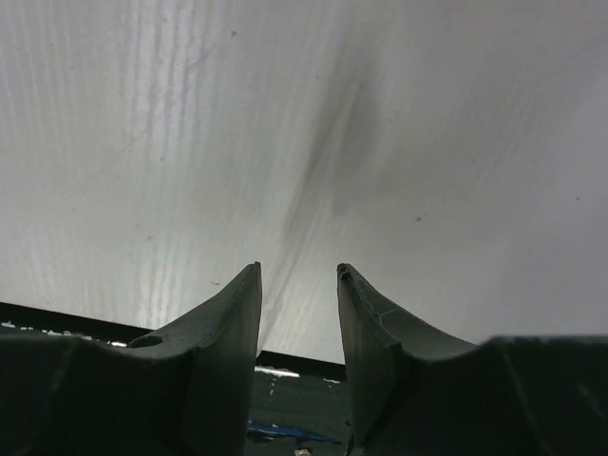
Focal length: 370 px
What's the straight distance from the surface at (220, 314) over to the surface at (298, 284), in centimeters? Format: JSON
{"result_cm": 9.9}
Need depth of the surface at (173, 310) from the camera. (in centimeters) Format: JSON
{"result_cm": 20.0}
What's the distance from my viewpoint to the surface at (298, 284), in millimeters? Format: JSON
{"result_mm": 189}
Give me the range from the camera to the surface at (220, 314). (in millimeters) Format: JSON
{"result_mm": 92}
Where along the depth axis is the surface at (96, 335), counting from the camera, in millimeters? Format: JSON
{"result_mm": 210}
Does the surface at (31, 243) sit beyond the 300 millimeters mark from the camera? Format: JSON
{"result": false}
